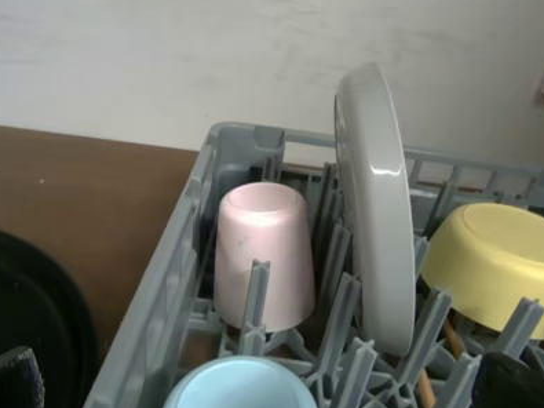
Query: Which one are the fingertips closer to: the yellow bowl at x=504, y=258 or the pink cup at x=262, y=210?
Result: The pink cup
